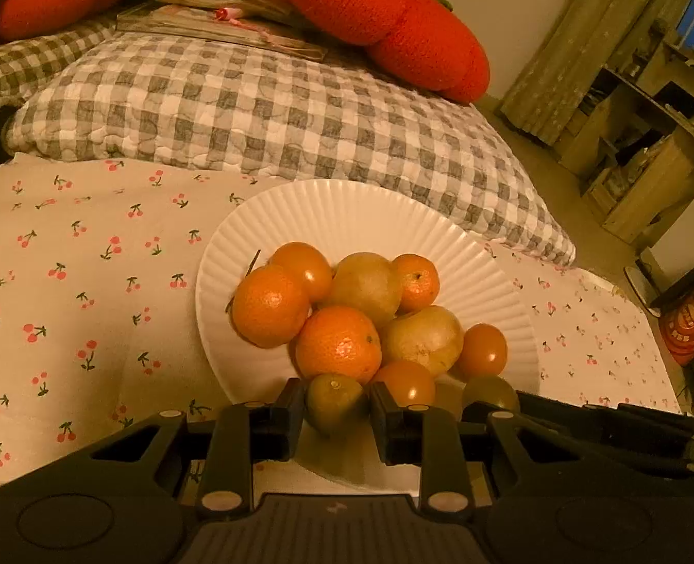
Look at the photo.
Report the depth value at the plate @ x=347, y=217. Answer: Approximately 26.8 cm
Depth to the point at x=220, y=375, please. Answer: Approximately 15.2 cm
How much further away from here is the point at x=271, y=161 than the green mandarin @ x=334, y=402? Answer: Approximately 15.3 cm
